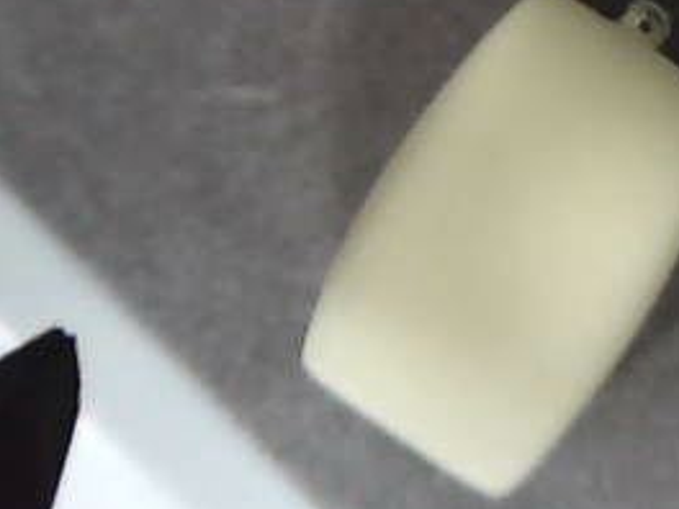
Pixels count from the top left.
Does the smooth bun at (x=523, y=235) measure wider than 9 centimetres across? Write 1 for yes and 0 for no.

0

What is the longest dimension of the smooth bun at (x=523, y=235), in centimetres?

6.9

